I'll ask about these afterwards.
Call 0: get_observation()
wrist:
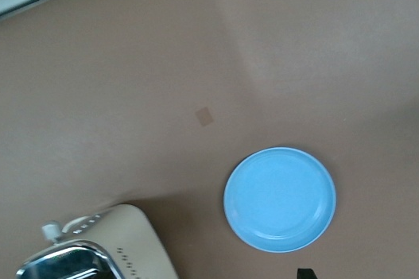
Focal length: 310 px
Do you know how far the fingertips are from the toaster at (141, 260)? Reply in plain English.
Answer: Distance is 0.365 meters.
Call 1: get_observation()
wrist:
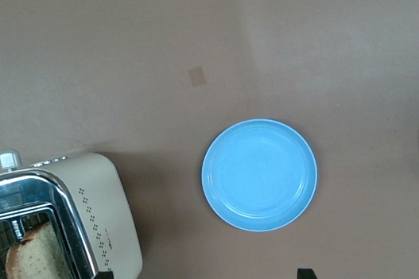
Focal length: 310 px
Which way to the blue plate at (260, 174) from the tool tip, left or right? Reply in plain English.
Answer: From what I can see, right.
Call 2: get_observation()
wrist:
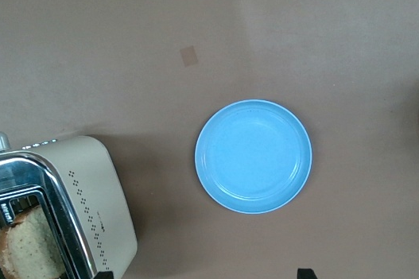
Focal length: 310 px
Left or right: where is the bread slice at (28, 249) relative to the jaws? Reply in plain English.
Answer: Left, as far as I can tell.
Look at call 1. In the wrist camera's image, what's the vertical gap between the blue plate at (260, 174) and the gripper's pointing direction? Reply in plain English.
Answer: 0.003 meters up in the tool frame.
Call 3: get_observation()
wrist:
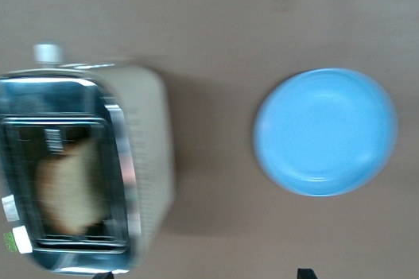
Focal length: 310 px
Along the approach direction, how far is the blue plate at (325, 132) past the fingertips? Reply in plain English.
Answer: 0.321 meters forward.
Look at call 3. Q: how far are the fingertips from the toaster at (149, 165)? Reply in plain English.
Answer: Roughly 0.249 meters.
